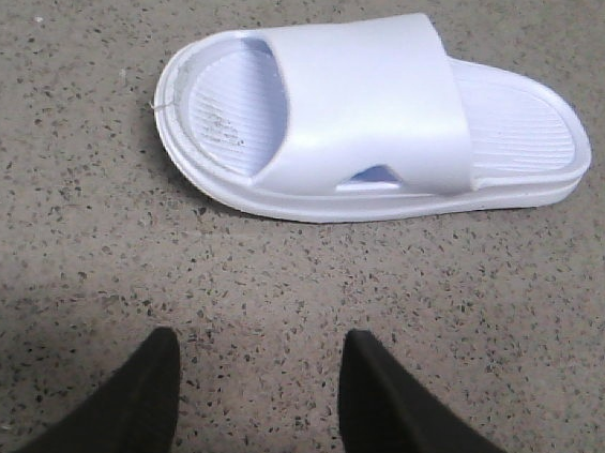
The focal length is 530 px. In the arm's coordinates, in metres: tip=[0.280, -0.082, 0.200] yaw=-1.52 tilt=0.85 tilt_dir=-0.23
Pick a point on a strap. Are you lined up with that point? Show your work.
Strap: pixel (373, 93)
Spot straight below the gripper: (180, 407)
Offset right in the picture ≈ 0.060 m
Offset up in the picture ≈ 0.122 m
Picture right, in the arm's axes = (cos(yaw), sin(yaw)) = (cos(-1.52), sin(-1.52)) = (0.051, -0.999)
Picture up, in the arm's axes = (-sin(yaw), cos(yaw)) = (0.999, 0.051)
Move = offset right * picture right + offset up * picture up = 0.060 * (0.051, -0.999) + 0.122 * (0.999, 0.051) = (0.125, -0.054) m
Target = tip + move = (0.280, -0.082) + (0.125, -0.054) = (0.405, -0.136) m
Distance to move = sqrt(0.125^2 + (-0.054)^2) = 0.136 m
Lined up (within 0.02 m)? 0.136 >= 0.02, so no
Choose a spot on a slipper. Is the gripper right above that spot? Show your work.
Slipper: pixel (332, 122)
Spot straight below the gripper: (180, 407)
Offset right in the picture ≈ 0.043 m
Offset up in the picture ≈ 0.107 m
Picture right, in the arm's axes = (cos(yaw), sin(yaw)) = (cos(-1.52), sin(-1.52)) = (0.051, -0.999)
Picture up, in the arm's axes = (-sin(yaw), cos(yaw)) = (0.999, 0.051)
Move = offset right * picture right + offset up * picture up = 0.043 * (0.051, -0.999) + 0.107 * (0.999, 0.051) = (0.109, -0.037) m
Target = tip + move = (0.280, -0.082) + (0.109, -0.037) = (0.389, -0.119) m
Distance to move = sqrt(0.109^2 + (-0.037)^2) = 0.115 m
Lined up (within 0.02 m)? 0.115 >= 0.02, so no
